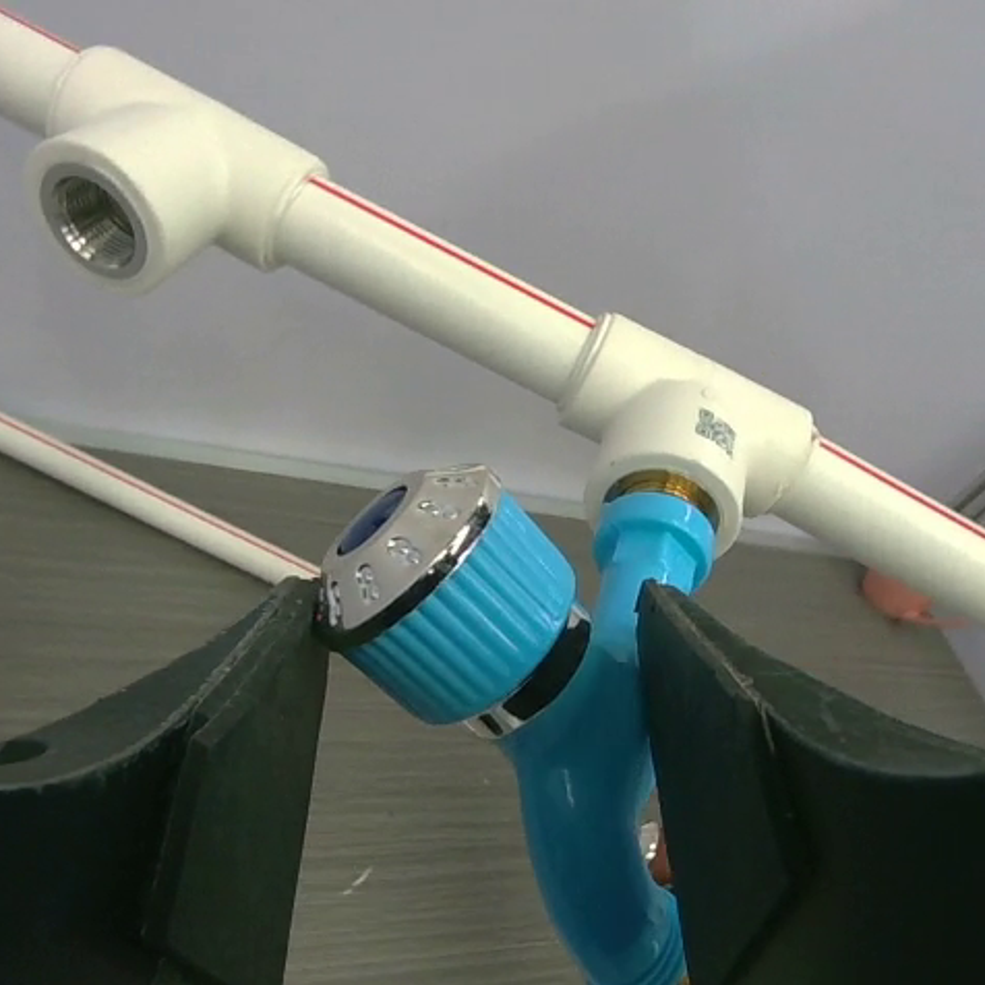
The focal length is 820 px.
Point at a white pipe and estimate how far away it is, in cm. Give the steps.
Location: (843, 501)
Endpoints: (908, 583), (948, 511)
Span in pixels = sqrt((948 - 908)^2 + (583 - 511)^2) = 82 px
True span: about 2.2 cm
Distance = focal length * true span / span in pixels = 820 * 2.2 / 82 = 22.0 cm
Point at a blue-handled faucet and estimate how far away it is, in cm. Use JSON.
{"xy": [448, 590], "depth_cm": 12.2}
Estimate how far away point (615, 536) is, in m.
0.183
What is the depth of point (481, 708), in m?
0.128
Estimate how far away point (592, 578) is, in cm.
73.7
